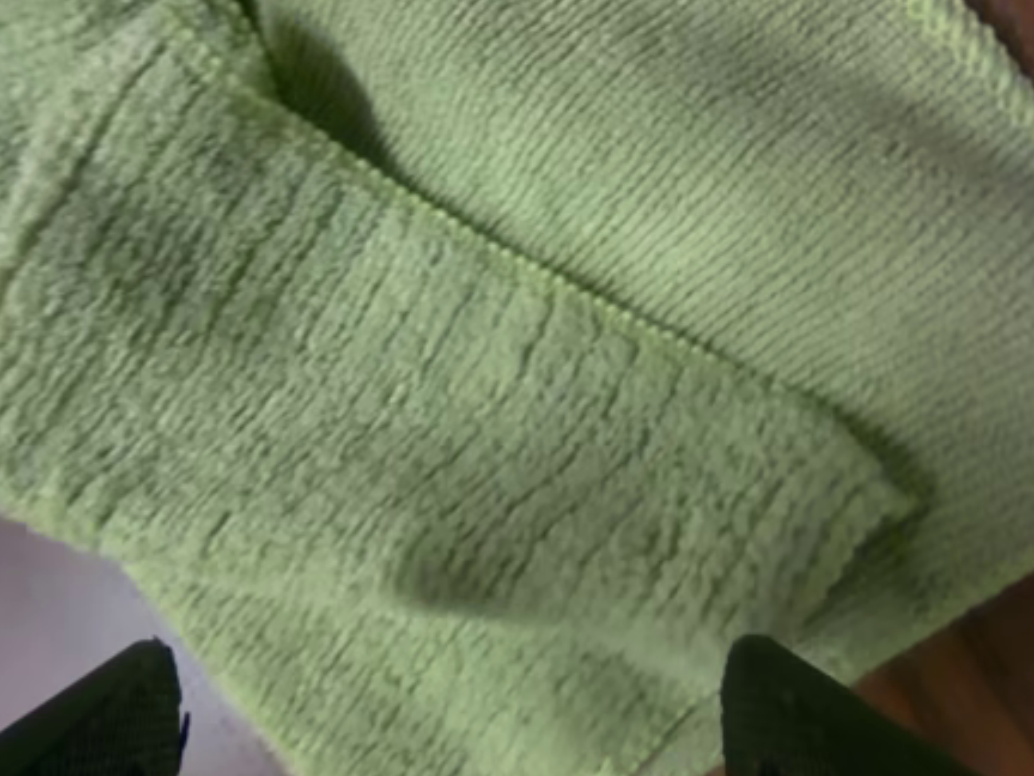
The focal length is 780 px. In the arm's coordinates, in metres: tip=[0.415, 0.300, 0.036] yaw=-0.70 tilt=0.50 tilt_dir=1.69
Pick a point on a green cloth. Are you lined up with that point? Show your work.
Green cloth: at (556, 331)
Where the gripper would land: (506, 622)
Offset right in the image ≈ 0.005 m
Offset up in the image ≈ 0.046 m
Image right, in the arm's axes = (cos(yaw), sin(yaw)) = (cos(-0.70), sin(-0.70)) = (0.765, -0.644)
Image up, in the arm's axes = (-sin(yaw), cos(yaw)) = (0.644, 0.765)
Move = offset right × image right + offset up × image up = 0.005 × (0.765, -0.644) + 0.046 × (0.644, 0.765) = (0.033, 0.032) m
Goal = tip + move = (0.415, 0.300) + (0.033, 0.032) = (0.448, 0.332) m
Length of the move = √(0.033² + 0.032²) = 0.046 m
Lined up (within 0.02 m)? 0.046 ≥ 0.02, so no
